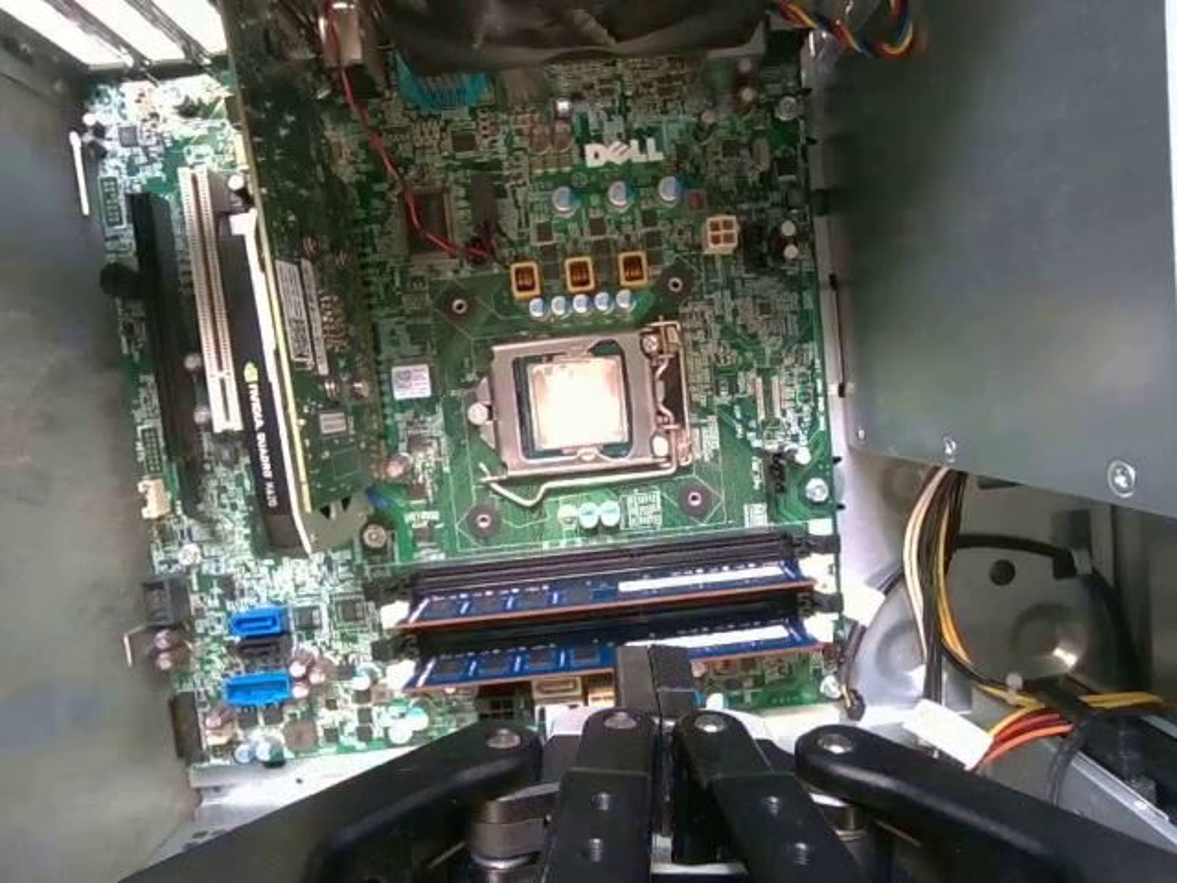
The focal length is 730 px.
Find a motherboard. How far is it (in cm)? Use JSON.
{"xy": [475, 387], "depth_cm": 25.5}
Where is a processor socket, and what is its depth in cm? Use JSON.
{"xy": [585, 403], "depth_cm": 25.0}
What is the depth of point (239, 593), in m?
0.259
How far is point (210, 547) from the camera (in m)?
0.258
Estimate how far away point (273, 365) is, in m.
0.183
